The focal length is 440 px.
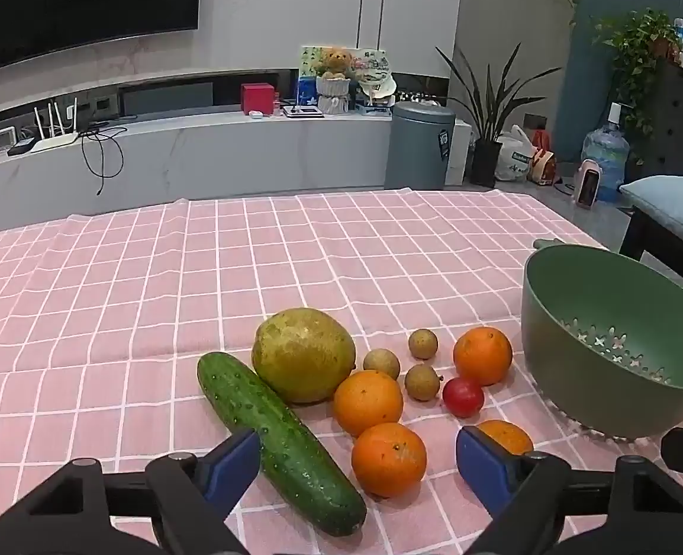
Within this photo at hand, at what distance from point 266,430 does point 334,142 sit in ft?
5.370

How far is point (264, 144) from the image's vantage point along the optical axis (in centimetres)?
166.7

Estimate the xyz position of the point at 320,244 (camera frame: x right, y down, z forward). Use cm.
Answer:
(-2.4, -3.8, 50.6)

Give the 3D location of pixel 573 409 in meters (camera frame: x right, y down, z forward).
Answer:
(0.163, 0.089, 0.268)

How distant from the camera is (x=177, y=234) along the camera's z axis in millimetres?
517

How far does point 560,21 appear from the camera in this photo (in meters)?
1.920

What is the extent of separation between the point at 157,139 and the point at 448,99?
137.4cm

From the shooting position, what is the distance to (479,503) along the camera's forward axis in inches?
9.07

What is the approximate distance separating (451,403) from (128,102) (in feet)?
6.207

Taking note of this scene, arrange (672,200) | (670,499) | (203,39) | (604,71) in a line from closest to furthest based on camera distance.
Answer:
(670,499), (672,200), (203,39), (604,71)

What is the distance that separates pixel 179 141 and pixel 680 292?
1.632 m

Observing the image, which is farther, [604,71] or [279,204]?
[604,71]

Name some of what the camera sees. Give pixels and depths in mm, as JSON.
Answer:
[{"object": "shiny red cherry tomato", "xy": [463, 397], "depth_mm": 285}, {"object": "big yellow-green pomelo-looking fruit", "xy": [304, 355], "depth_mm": 264}, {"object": "bumpy dark green cucumber", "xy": [280, 442], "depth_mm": 224}]

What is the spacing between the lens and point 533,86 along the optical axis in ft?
6.970

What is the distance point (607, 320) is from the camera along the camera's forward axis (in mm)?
374

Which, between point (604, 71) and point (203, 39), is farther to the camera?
point (604, 71)

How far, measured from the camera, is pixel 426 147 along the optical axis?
161.8 centimetres

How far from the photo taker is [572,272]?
372mm
